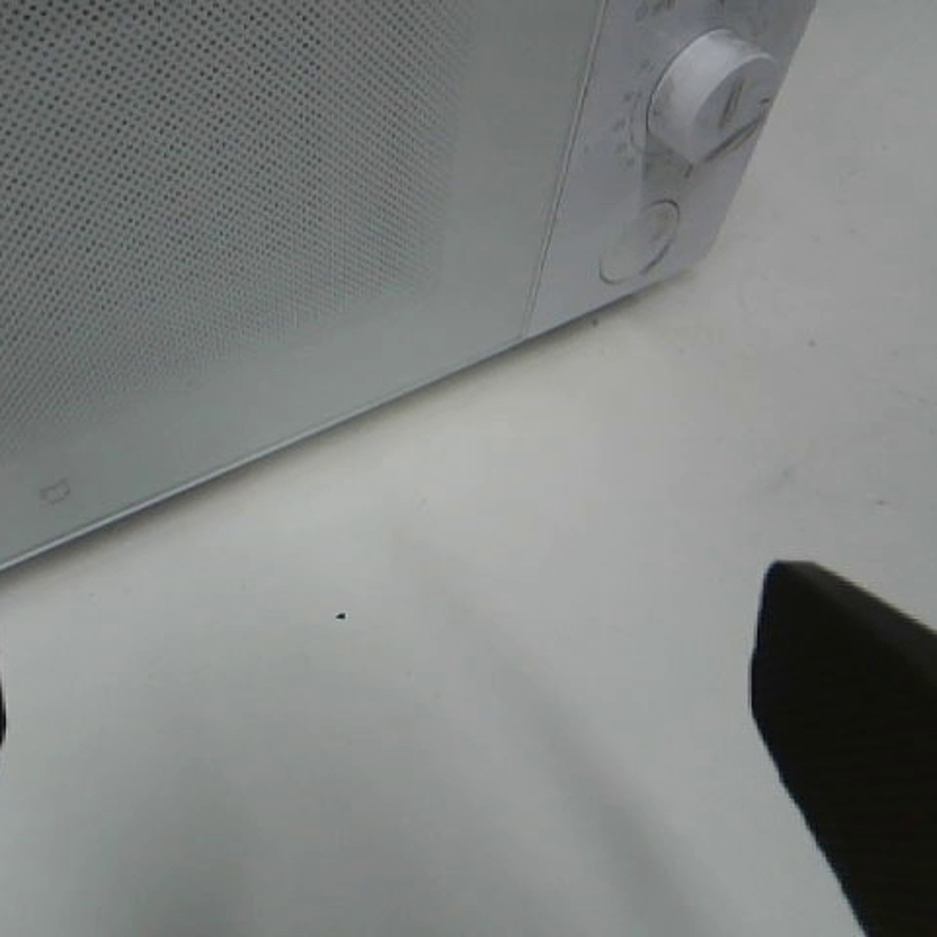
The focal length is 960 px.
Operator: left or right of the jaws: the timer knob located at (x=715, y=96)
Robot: right
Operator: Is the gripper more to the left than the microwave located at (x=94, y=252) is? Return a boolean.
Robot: false
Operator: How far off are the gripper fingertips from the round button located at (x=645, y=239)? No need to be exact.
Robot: 0.27 metres
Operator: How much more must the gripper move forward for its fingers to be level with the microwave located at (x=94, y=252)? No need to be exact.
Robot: 0.12 metres
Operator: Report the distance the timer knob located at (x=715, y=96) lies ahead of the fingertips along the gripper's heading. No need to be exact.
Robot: 0.20 metres
